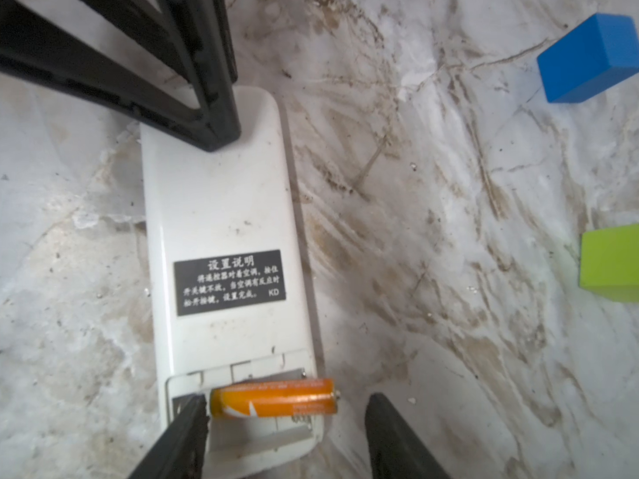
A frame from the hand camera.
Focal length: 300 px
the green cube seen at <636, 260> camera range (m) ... 0.142
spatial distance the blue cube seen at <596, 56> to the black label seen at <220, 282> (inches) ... 8.7
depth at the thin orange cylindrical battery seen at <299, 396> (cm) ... 9.4
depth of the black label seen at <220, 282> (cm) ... 10.1
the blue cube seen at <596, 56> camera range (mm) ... 156
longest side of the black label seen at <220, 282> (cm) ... 3.6
